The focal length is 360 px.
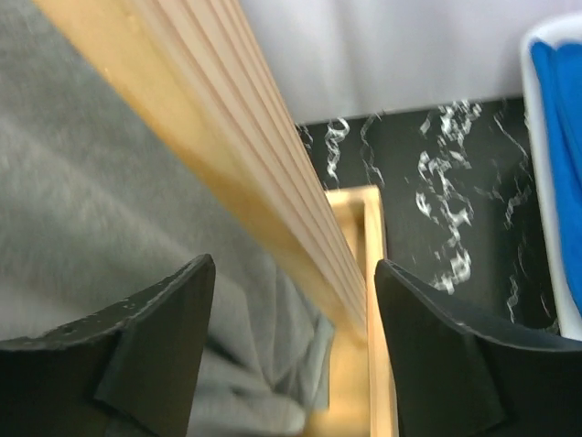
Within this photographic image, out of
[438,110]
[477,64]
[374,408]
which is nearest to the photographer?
[374,408]

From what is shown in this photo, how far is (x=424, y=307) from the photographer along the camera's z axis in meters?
0.093

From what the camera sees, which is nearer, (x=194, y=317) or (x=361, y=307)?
(x=194, y=317)

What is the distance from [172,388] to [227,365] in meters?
0.091

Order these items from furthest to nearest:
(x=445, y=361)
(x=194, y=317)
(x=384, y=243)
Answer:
1. (x=384, y=243)
2. (x=194, y=317)
3. (x=445, y=361)

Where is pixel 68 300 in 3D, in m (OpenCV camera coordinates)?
(-0.071, 0.026, 0.114)

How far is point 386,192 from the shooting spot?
1.285 feet

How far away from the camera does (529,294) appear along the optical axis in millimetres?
299

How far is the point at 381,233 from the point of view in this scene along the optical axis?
0.326 metres

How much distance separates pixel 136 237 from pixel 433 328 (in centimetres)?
9.8

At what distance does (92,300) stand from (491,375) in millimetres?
116

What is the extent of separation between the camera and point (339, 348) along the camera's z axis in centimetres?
31.6

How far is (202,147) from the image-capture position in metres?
0.096

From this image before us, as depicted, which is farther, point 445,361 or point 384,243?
point 384,243

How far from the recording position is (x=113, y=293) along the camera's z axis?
0.121 m

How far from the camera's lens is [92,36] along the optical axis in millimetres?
75

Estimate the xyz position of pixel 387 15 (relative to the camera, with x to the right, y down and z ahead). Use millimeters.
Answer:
(92, -195, 341)

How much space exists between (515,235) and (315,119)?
0.273 meters

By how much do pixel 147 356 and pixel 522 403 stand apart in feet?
0.259

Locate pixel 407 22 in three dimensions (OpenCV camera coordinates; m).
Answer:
(0.113, -0.189, 0.344)

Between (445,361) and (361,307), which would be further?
(361,307)

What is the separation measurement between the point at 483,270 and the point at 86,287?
0.317 metres

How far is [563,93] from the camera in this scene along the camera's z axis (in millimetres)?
262
